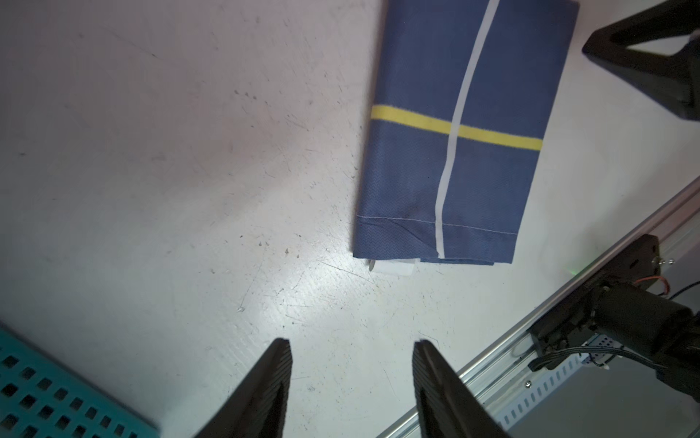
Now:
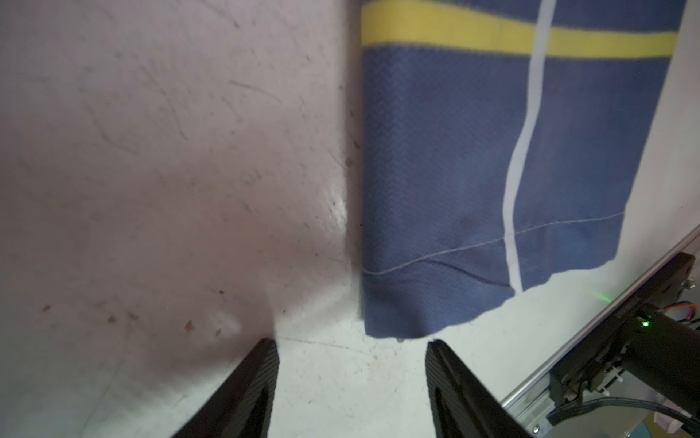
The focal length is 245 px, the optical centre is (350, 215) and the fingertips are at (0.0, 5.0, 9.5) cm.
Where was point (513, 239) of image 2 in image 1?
[441, 226]
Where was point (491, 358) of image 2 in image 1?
[465, 305]
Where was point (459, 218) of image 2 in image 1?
[409, 204]
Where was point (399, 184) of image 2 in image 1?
[378, 173]
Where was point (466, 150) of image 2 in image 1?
[413, 169]
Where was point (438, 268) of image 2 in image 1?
[394, 225]
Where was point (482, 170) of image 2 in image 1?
[423, 182]
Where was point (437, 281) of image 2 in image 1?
[393, 231]
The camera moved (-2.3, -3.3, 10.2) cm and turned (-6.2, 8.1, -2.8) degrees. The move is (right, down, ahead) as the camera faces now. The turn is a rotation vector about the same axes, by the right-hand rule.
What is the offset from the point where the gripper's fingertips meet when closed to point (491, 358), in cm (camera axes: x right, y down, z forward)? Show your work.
Same point in image 1: (465, 305)
Lens distortion: small
Corrected for the turn = (465, 305) rotated by (6.2, -8.1, 2.8) degrees = (419, 276)
Shift in y = 276 - 358 = -82 px
Pixels from centre = 276 - 215 = 61 px
Depth = (focal length × move down - pixels from centre × move ahead) / shift = (245 × (-3.3) - 61 × 10.2) / (-82) = (-808.5 - 622.2) / (-82) = -1430.7 / (-82) = 17.4 cm
Right of the camera ≈ 10.1 cm
Down from the camera ≈ 9.5 cm
Offset = (right, down, depth) - fingertips = (10.1, 9.5, 17.4) - (0.0, 5.0, 9.5) = (10.1, 4.5, 7.9) cm
Would the fingertips close on that exact spot? no
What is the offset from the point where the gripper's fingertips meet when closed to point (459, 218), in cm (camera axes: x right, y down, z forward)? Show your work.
Same point in image 1: (409, 204)
Lens distortion: small
Corrected for the turn = (409, 204) rotated by (6.2, -8.1, 2.8) degrees = (375, 180)
Shift in x = 375 - 459 = -84 px
Pixels from centre = 375 - 350 = 25 px
Depth = (focal length × move right - pixels from centre × move ahead) / shift = (245 × (-2.3) - 25 × 10.2) / (-84) = (-563.5 - 255) / (-84) = -818.5 / (-84) = 9.7 cm
Right of the camera = (x - centre x) × depth / focal length = (459 - 350) × 9.7 / 245 = 4.3 cm
Down from the camera = (y - centre y) × depth / focal length = (218 - 215) × 9.7 / 245 = 0.1 cm
Offset = (right, down, depth) - fingertips = (4.3, 0.1, 9.7) - (0.0, 5.0, 9.5) = (4.3, -4.9, 0.2) cm
Would the fingertips close on that exact spot? no
